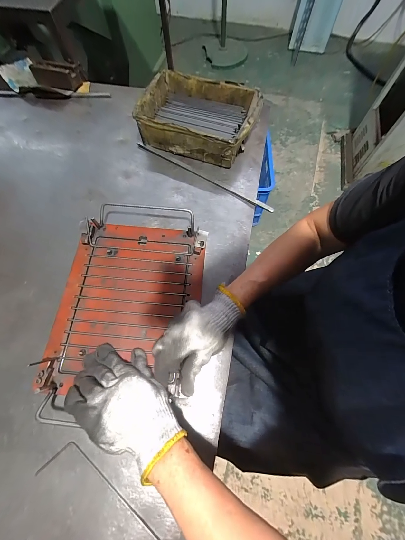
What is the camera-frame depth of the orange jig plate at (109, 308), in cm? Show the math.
Opposite edges: (116, 224), (61, 395)
True size across the view ≈ 31.3 cm
Size in pixels = √((116 - 61)² + (395 - 224)²) = 180 px
Focal length ≈ 220 px
Distance from the camera = focal length × true size / size in pixels = 220 × 31.3 / 180 = 38.3 cm
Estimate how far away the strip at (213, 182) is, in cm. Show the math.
Opposite edges: (137, 144), (273, 212)
True size across the view ≈ 34.3 cm
Size in pixels = √((273 - 137)² + (212 - 144)²) = 152 px
Distance from the camera = focal length × true size / size in pixels = 220 × 34.3 / 152 = 49.6 cm
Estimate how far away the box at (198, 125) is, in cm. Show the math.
Opposite edges: (138, 100), (251, 130)
True size across the view ≈ 27.7 cm
Size in pixels = √((251 - 138)² + (130 - 100)²) = 117 px
Distance from the camera = focal length × true size / size in pixels = 220 × 27.7 / 117 = 52.1 cm
